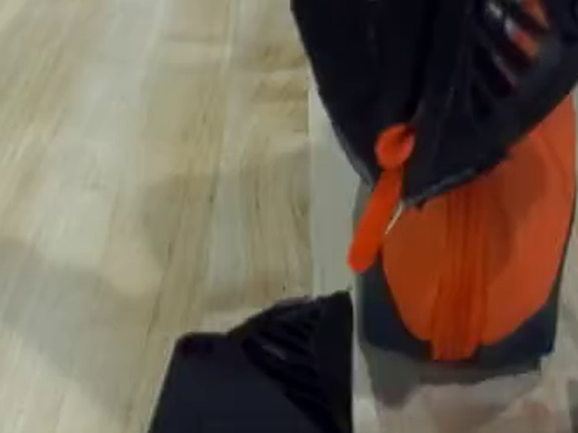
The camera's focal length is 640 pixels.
[request] how much farther is the spot at pixel <234, 27> compared to the spot at pixel <405, 199>
I need it in centimetres. A rough figure will do. Tell me briefly.
[reply] It's 27 centimeters farther away.
[request] Distance of the spot at pixel <498, 203> from the lens? I need it in centimetres. A rough figure will do. Tell me briefly.
[reply] Roughly 19 centimeters from the viewpoint.
[request] What distance is the spot at pixel <165, 247> from the camera at? I need it in centimetres. A rough figure will do. Tell me briefly.
[reply] Depth: 29 centimeters.
[request] Let me check the distance from the spot at pixel <165, 247> to the spot at pixel <482, 299>. I need it in centimetres. A rough figure will do. Tell me briefly.
[reply] Around 15 centimeters.
[request] What's the distance from my viewpoint to the spot at pixel <316, 109>? I need it in centimetres. A rough figure will do. Tell me briefly.
[reply] The camera is 37 centimeters from the spot at pixel <316, 109>.
[request] From this vantage point, how far off is the spot at pixel <376, 416>? I need it in centimetres. A rough figure will do. Tell me briefly.
[reply] Roughly 23 centimeters from the viewpoint.
[request] Depth of the spot at pixel <482, 299> from the viewer? I need it in centimetres. A rough figure will do. Tell me briefly.
[reply] It's 21 centimeters away.
